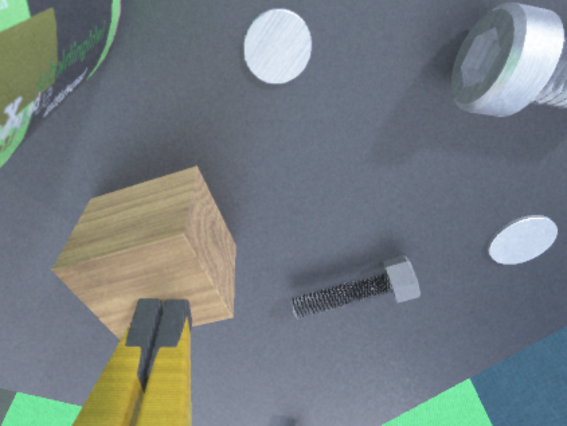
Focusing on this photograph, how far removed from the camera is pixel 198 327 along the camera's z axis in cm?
17.8

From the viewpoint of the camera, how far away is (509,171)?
5.42 inches

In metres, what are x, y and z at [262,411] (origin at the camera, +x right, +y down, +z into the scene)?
(-0.014, 0.131, 0.236)

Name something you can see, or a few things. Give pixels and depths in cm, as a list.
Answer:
- coin (277, 46): 10.4 cm
- block (152, 251): 9.9 cm
- bolt (339, 296): 15.6 cm

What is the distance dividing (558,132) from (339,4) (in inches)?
3.29

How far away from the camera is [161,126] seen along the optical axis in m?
0.12

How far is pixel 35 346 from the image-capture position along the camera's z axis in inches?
7.02

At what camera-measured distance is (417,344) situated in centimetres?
19.9

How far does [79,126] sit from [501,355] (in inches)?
9.12

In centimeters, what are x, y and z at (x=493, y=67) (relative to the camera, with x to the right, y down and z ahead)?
(4.9, -3.4, 9.5)

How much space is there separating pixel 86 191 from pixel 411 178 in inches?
4.50

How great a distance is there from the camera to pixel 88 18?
7.2 centimetres

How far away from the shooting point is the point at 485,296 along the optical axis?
17.8 centimetres

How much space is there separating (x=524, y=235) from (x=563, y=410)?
0.43 meters

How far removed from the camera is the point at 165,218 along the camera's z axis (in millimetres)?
105
